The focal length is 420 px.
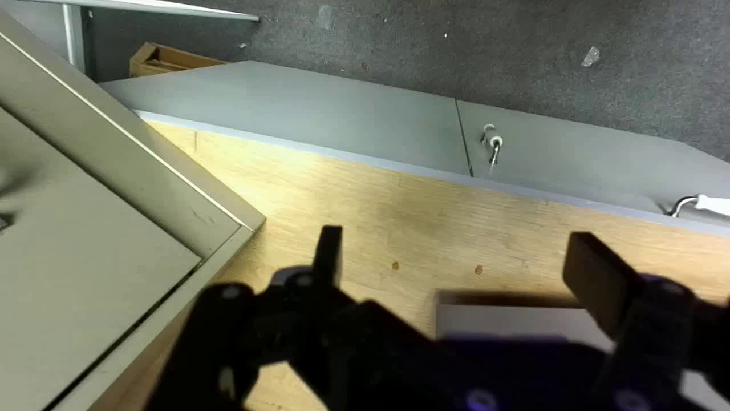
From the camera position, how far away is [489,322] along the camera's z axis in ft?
1.428

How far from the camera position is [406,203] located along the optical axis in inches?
18.11

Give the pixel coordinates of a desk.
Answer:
(296,166)

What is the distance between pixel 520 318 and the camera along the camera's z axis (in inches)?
17.24

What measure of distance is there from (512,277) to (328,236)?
1.252 ft

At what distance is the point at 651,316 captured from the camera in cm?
9.5

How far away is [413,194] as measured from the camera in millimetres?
455

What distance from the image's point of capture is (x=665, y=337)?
8.8cm

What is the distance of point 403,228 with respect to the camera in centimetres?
47.4

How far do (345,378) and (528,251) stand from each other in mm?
407

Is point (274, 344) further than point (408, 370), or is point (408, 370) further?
point (274, 344)

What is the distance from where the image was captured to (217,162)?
0.472 m

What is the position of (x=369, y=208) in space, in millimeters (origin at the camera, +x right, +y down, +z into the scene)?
(3, 1, 469)

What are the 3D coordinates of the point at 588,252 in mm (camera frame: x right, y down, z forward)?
(75, 15, 143)

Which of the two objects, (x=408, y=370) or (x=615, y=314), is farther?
(x=615, y=314)

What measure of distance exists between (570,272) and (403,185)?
302 millimetres

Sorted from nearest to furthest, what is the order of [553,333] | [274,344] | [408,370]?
1. [408,370]
2. [274,344]
3. [553,333]
